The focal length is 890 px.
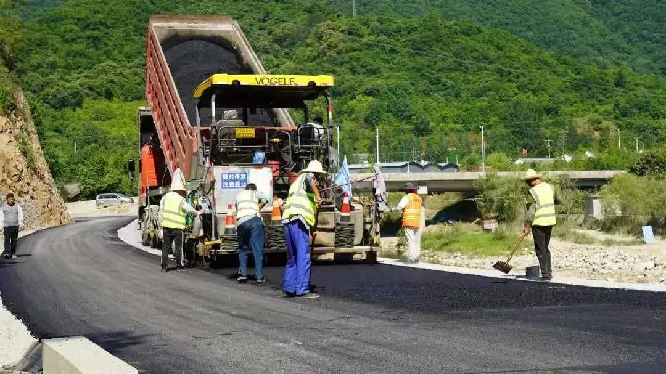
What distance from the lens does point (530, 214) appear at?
11906 millimetres

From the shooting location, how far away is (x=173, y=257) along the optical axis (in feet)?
56.6

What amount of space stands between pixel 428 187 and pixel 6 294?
48722 mm

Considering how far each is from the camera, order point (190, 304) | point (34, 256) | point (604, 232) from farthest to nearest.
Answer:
point (604, 232)
point (34, 256)
point (190, 304)

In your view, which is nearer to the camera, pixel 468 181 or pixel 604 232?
pixel 604 232

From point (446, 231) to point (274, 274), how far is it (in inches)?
1027

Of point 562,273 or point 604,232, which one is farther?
point 604,232

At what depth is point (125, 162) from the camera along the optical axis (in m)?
73.9

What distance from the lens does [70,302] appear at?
9945mm

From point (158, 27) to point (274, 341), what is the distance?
15.4 meters

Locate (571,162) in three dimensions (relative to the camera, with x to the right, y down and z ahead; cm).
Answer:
(2085, -210, 7788)

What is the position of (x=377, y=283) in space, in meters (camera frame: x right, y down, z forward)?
(0.57, 1.23, 11.31)

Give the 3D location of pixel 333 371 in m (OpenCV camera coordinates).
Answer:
(0.00, 1.18, 5.69)

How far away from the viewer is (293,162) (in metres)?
15.0

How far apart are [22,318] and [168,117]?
30.6 ft

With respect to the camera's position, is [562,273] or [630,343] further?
[562,273]

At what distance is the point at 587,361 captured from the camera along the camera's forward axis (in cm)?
572

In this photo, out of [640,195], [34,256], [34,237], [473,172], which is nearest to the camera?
[34,256]

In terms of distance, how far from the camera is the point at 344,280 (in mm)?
11945

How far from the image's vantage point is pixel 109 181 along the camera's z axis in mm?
69375

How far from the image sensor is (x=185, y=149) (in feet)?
51.8

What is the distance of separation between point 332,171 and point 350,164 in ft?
193

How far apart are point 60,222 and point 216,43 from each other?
17520 millimetres
